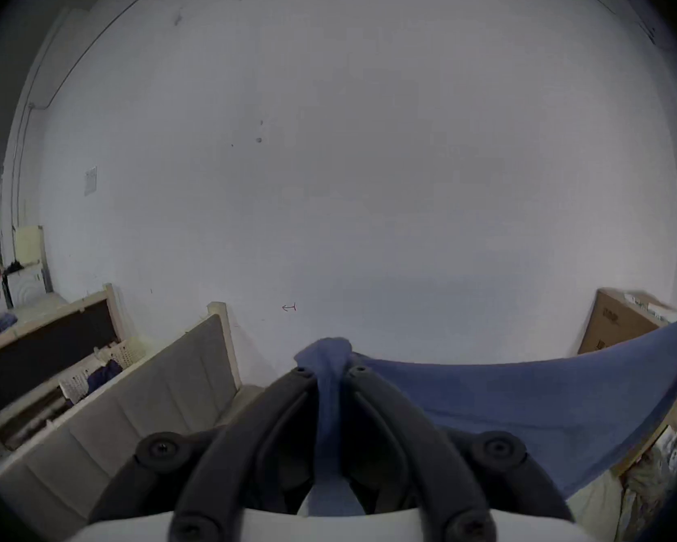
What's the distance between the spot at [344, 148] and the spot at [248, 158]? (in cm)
30.2 centimetres

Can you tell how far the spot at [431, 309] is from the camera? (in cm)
67.0 centimetres

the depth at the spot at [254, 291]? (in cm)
74.7 centimetres

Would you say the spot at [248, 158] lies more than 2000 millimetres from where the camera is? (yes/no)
No

